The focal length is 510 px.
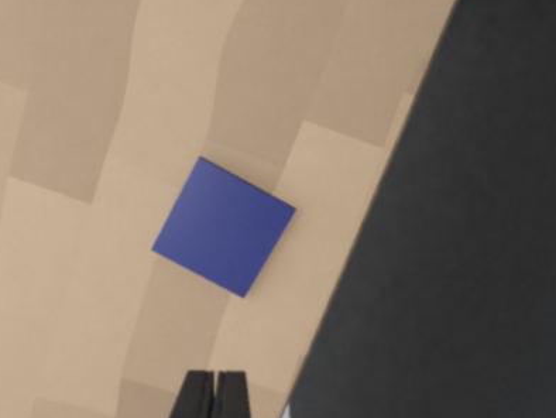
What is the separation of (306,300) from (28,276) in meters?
0.144

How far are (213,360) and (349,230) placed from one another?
10.0 cm

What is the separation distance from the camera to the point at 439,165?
0.589 meters

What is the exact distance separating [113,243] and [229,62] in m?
0.106

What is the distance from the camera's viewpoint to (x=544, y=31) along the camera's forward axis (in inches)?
18.02

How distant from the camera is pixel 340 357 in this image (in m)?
0.699

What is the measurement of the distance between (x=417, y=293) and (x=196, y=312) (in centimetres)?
32.6

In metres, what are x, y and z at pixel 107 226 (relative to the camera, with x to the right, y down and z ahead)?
(-0.085, 0.009, 0.249)

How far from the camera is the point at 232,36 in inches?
8.94

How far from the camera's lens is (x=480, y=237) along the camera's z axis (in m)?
0.440

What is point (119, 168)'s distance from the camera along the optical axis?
0.242 metres

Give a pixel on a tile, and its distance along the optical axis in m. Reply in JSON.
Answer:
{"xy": [222, 228], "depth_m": 0.244}

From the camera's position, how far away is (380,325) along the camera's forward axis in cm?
59.7

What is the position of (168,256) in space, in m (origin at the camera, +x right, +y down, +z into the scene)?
(-0.054, 0.023, 0.247)

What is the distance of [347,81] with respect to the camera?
0.762ft
